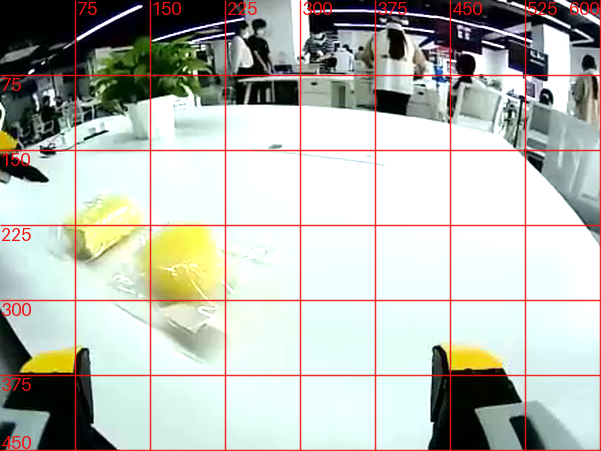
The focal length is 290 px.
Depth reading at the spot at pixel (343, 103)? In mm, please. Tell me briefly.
Approximately 3279 millimetres.
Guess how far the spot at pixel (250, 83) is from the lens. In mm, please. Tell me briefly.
Maybe 3285 millimetres.
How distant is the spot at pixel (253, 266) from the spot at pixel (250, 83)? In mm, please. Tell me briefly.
Best guess: 3548 millimetres.
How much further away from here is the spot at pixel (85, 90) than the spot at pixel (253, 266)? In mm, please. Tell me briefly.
I'd say 4238 millimetres.
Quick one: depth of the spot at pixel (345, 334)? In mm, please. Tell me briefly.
About 219 millimetres from the camera.
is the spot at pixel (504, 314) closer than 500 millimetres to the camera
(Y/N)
Y
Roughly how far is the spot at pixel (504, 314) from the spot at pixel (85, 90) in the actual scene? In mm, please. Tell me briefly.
The distance is about 7142 millimetres.
